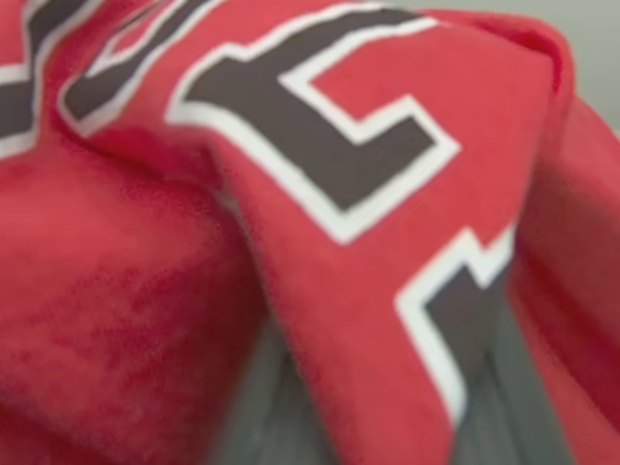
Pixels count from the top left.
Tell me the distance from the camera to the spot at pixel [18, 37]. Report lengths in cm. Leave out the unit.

8.5

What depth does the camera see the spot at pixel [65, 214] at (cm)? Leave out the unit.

7.2

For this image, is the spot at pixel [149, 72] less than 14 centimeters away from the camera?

yes

